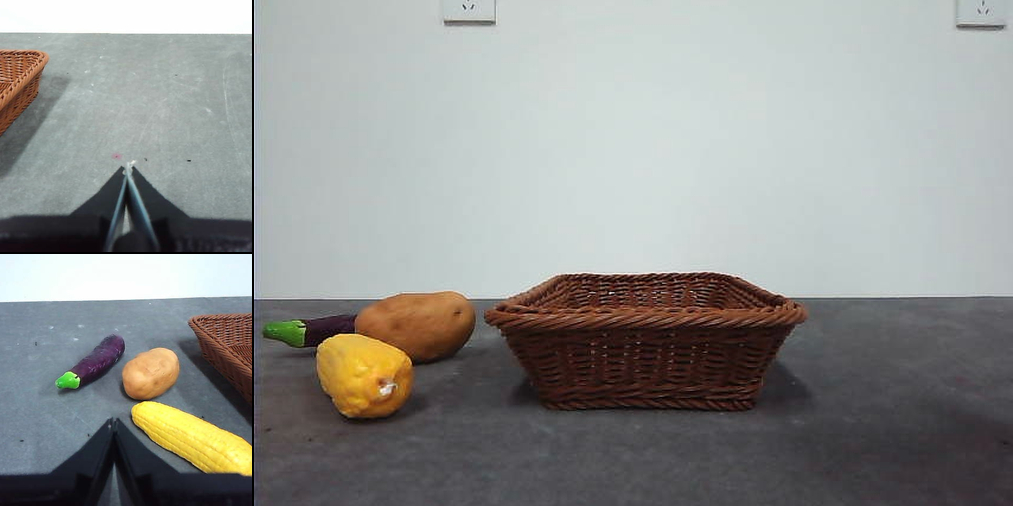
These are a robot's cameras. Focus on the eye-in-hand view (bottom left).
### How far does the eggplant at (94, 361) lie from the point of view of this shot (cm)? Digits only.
36

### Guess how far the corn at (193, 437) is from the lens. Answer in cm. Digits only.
23

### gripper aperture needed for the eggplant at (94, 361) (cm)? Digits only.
4

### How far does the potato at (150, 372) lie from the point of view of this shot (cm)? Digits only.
31

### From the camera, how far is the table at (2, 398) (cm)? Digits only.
33

